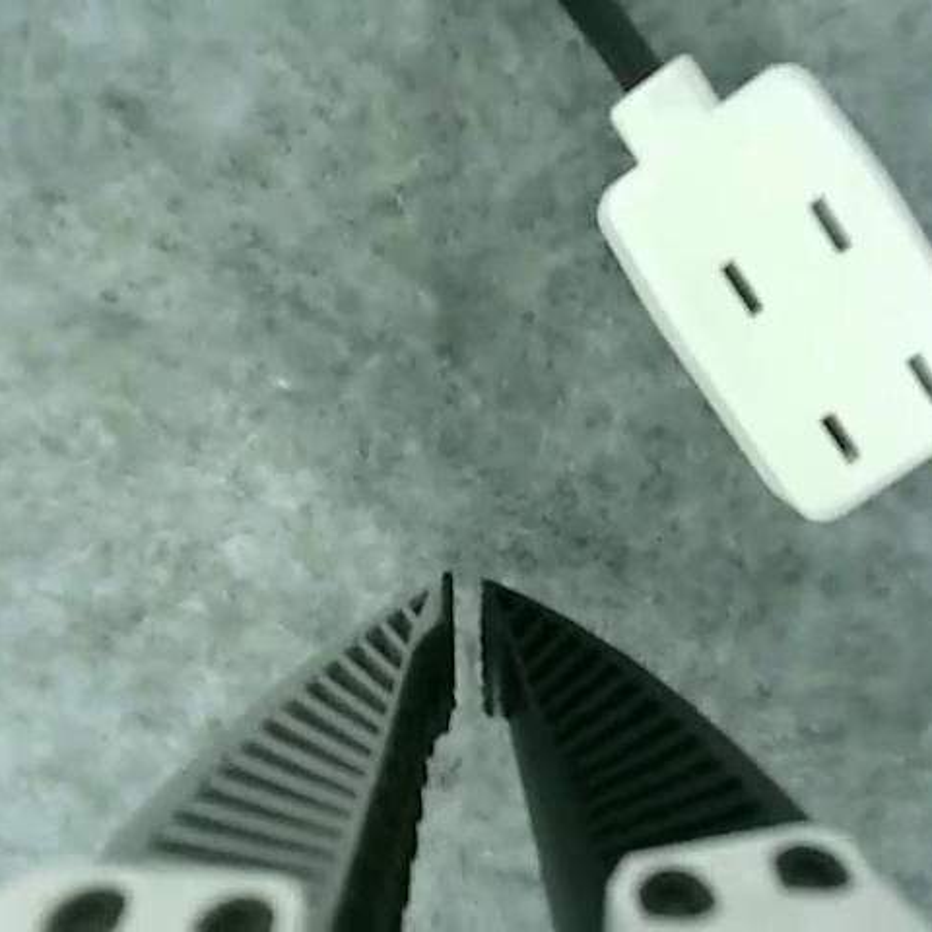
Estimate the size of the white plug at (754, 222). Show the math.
Real span ≈ 5.6 cm
Opposite edges: (656, 71), (914, 466)
Span in the image = √((914 − 656)² + (466 − 71)²) = 472 px
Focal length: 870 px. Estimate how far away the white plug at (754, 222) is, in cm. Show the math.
Distance from the camera = focal length × real span ÷ span in the image = 870 × 5.6 ÷ 472 = 10.3 cm
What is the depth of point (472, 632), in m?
0.135
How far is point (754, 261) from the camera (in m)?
0.100
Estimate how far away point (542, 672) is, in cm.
10.5
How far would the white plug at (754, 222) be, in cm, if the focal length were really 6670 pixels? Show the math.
Distance from the camera = focal length × real span ÷ span in the image = 6670 × 5.6 ÷ 472 = 79.1 cm
